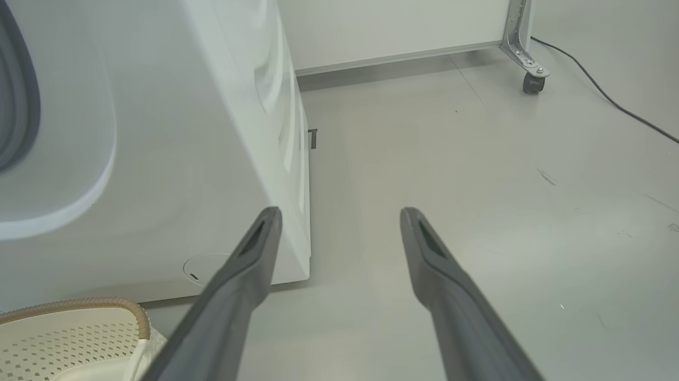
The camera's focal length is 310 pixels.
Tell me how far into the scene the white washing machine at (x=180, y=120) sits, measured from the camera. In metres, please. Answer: 0.227 metres
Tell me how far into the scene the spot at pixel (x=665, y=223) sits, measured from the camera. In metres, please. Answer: 0.463 metres
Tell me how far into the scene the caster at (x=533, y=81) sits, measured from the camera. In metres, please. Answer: 0.714 metres
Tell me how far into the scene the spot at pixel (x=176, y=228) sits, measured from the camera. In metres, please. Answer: 0.319 metres
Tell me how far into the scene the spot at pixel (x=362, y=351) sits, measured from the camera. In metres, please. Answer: 0.390 metres
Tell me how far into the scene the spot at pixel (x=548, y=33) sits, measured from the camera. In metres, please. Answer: 0.932 metres
